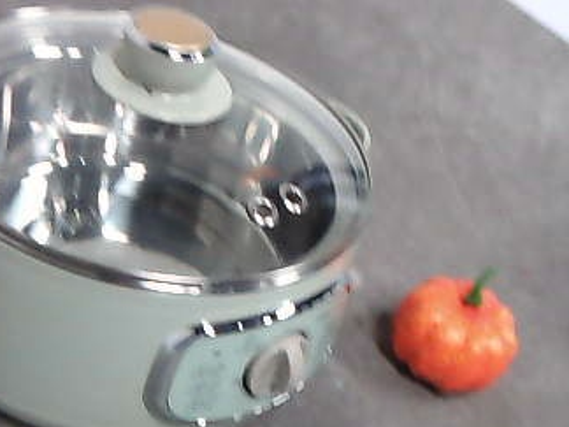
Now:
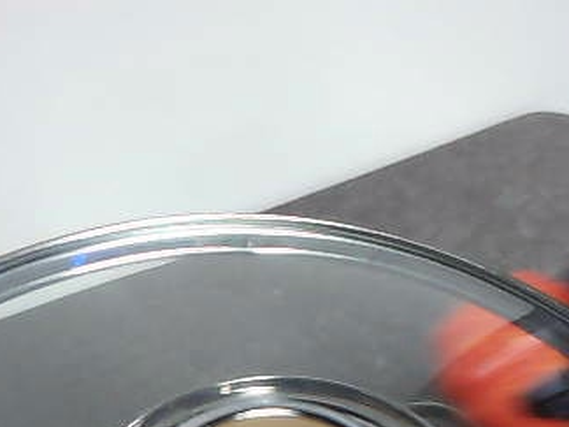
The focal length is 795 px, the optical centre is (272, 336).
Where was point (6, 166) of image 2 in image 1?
out of view
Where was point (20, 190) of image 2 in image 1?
out of view
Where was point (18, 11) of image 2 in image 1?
out of view
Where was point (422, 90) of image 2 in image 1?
out of view
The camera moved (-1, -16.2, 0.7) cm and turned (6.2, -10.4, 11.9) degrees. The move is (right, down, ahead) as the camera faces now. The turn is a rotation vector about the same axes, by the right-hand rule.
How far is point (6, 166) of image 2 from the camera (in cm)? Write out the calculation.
Match in image 1: out of view, so can't triangulate
Depth by eye: about 73.2 cm
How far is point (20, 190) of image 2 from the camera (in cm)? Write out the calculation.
Match in image 1: out of view, so can't triangulate
Depth by eye: about 75.4 cm
